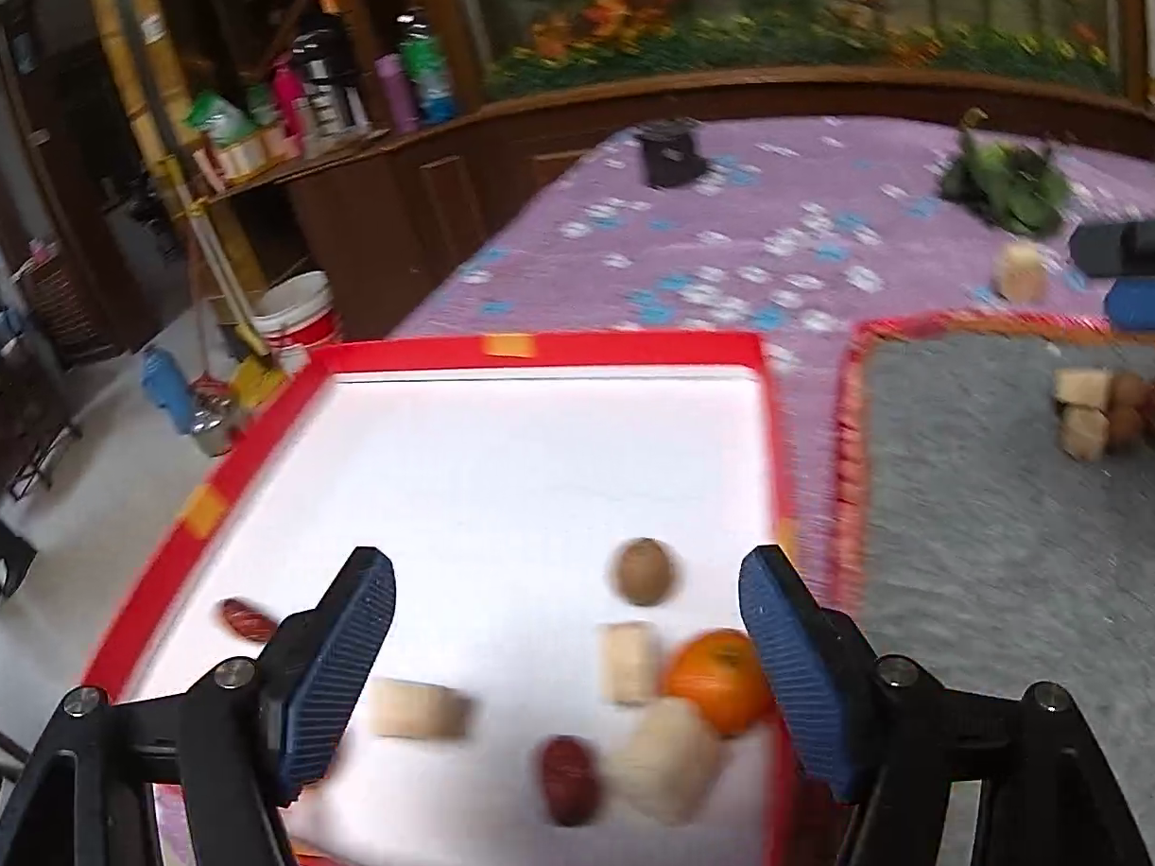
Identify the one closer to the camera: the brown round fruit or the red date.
The red date.
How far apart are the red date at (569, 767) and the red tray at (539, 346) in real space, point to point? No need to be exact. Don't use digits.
Twenty-one centimetres.
